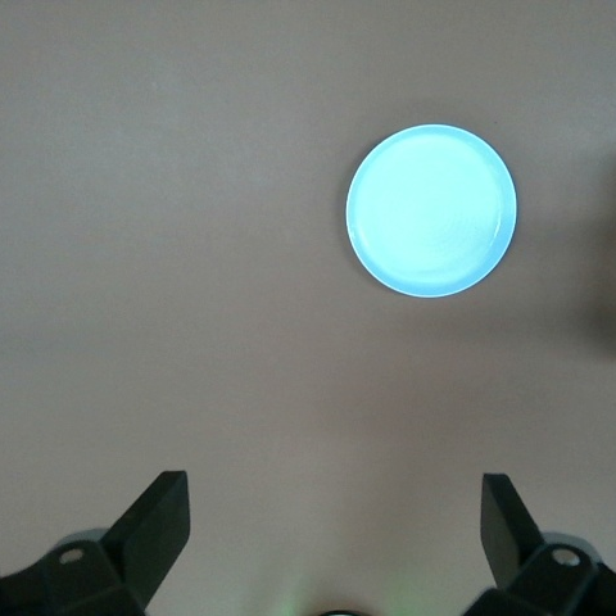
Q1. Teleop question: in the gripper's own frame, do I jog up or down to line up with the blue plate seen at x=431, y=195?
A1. up

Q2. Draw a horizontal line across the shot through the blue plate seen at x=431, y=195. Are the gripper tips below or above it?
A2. below

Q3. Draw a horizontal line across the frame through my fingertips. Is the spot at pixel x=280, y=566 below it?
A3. yes

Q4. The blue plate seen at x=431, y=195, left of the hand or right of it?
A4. right

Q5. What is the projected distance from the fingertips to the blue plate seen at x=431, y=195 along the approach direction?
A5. around 40.6 cm

